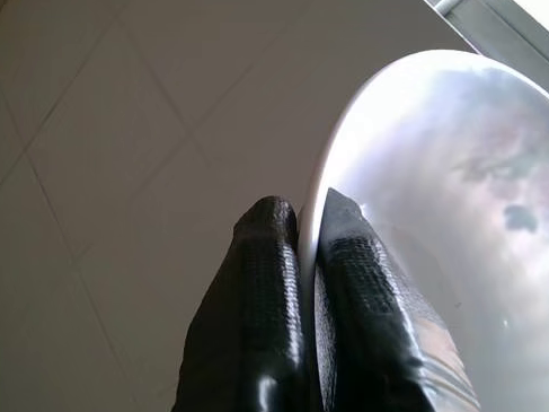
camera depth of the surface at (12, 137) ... 61.6 cm
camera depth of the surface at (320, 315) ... 7.1 cm
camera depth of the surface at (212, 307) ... 6.7 cm
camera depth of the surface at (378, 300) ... 6.3 cm
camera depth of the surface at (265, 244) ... 7.2 cm
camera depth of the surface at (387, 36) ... 34.7 cm
